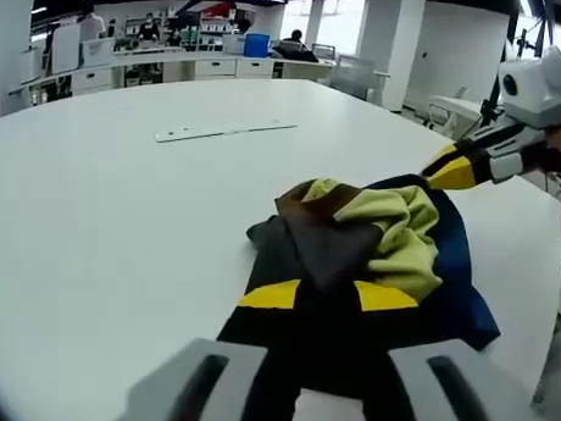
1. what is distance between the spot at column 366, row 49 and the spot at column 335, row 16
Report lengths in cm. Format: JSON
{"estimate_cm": 193.3}
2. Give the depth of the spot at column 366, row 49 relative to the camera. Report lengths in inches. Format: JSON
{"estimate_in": 149.1}
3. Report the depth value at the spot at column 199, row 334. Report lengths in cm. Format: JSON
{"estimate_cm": 16.0}
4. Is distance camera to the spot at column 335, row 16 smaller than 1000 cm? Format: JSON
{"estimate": true}
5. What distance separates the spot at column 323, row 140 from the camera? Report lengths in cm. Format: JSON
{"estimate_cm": 47.4}
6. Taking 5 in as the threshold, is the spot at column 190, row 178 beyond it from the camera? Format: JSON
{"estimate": true}
